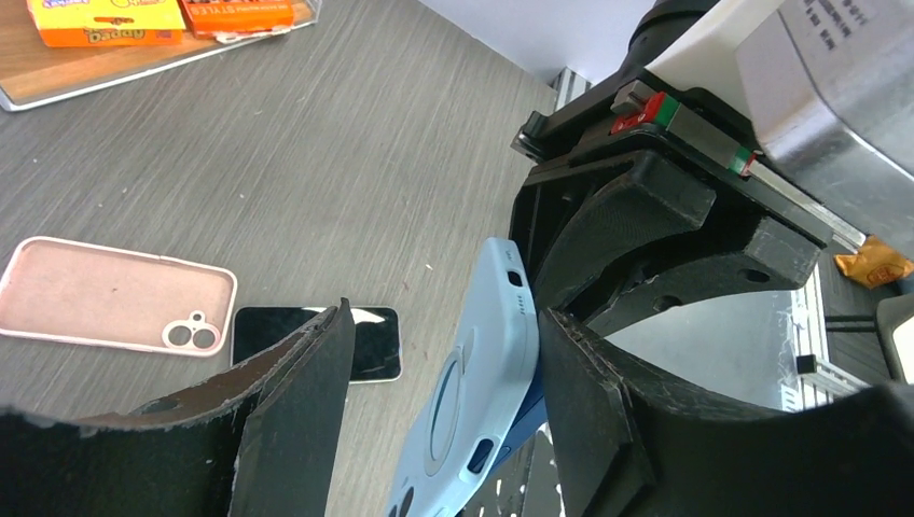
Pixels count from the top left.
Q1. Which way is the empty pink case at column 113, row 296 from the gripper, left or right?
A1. Pretty sure it's left.

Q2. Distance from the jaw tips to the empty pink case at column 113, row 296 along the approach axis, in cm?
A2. It's 13 cm.

